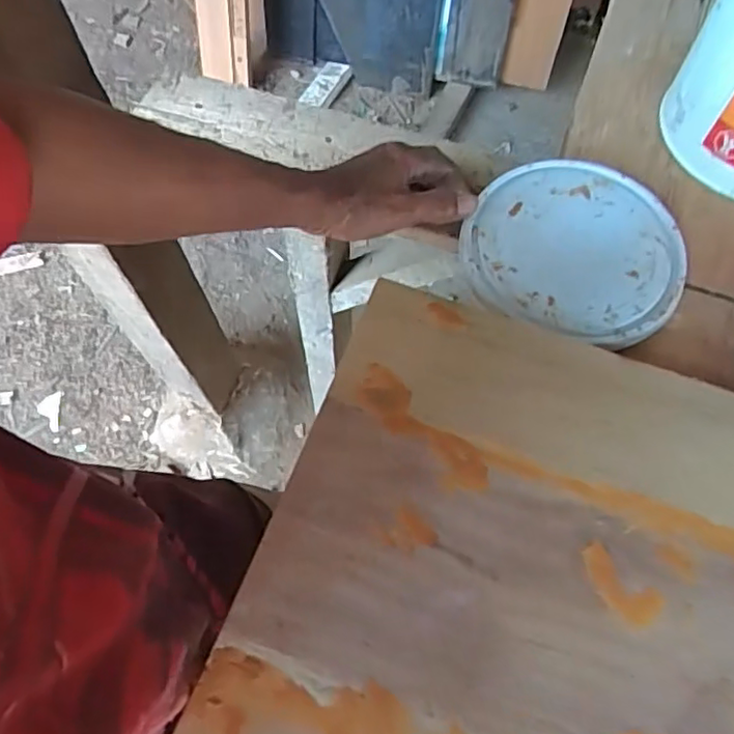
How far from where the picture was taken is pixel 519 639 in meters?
0.370

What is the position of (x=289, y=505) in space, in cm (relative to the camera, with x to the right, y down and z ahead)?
(-5.0, 8.9, 40.2)

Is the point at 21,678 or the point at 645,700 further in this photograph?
the point at 645,700

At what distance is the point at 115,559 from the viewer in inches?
13.86

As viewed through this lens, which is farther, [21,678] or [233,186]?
[233,186]

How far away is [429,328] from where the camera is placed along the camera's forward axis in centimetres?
45.3

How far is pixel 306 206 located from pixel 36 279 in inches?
48.76

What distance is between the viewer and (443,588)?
0.382 metres

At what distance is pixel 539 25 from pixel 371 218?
4.804ft

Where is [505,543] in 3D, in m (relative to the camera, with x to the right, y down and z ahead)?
(0.087, 0.111, 0.392)

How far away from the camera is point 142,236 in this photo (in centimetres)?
39.7

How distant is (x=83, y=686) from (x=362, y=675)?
156 millimetres

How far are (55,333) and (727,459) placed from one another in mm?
1352

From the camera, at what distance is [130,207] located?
0.374 m

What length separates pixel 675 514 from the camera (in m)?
0.397

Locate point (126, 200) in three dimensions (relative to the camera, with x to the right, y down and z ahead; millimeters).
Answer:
(-142, -99, 371)

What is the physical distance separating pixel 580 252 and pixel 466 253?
0.294 ft

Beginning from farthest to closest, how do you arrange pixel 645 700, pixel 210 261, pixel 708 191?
pixel 210 261, pixel 708 191, pixel 645 700

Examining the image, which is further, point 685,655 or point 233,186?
point 233,186

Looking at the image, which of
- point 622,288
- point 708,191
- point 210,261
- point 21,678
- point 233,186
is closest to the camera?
point 21,678

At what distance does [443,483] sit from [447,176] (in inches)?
10.09

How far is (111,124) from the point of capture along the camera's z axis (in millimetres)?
361

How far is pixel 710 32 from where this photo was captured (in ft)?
1.639
